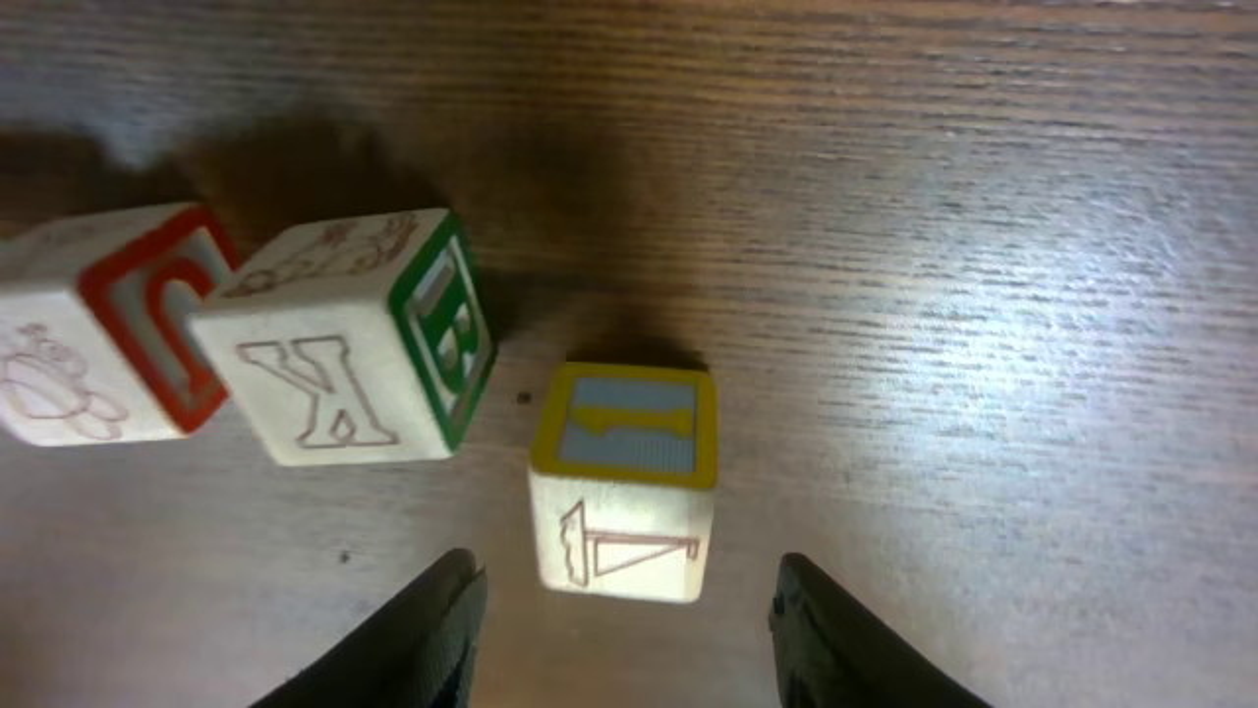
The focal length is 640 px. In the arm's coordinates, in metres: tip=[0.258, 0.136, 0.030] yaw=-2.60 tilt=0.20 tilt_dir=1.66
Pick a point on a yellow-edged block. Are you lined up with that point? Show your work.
Yellow-edged block: at (622, 465)
Spot straight below the gripper: (628, 526)
Gap right in the image ≈ -0.001 m
Gap up in the image ≈ 0.010 m
Image right, in the arm's axes = (cos(yaw), sin(yaw)) = (cos(-2.60), sin(-2.60)) = (-0.857, -0.516)
Image up, in the arm's axes = (-sin(yaw), cos(yaw)) = (0.516, -0.857)
Move = gap right × image right + gap up × image up = -0.001 × (-0.857, -0.516) + 0.010 × (0.516, -0.857) = (0.006, -0.008) m
Goal = tip + move = (0.258, 0.136) + (0.006, -0.008) = (0.264, 0.128) m
Length of the move = √(0.006² + (-0.008)²) = 0.010 m
Lined up (within 0.02 m)? 0.010 < 0.02, so yes
